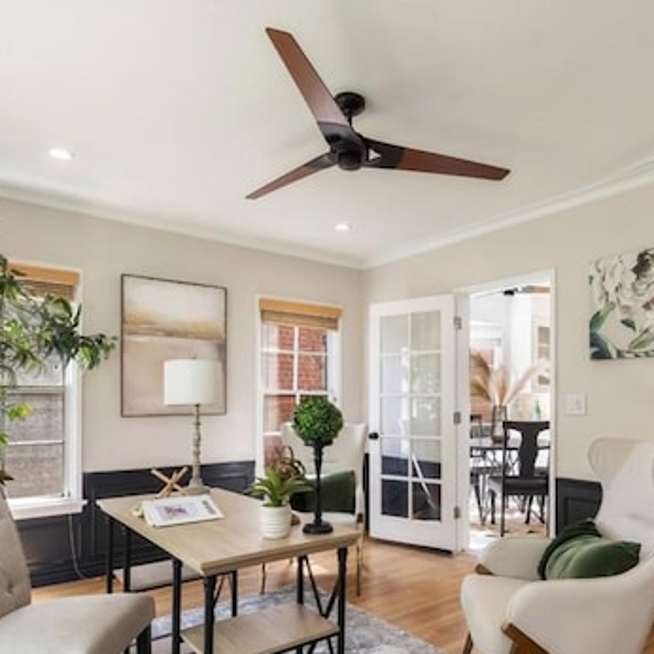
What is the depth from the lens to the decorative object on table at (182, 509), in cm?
201.8
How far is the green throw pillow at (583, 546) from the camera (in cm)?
190.3
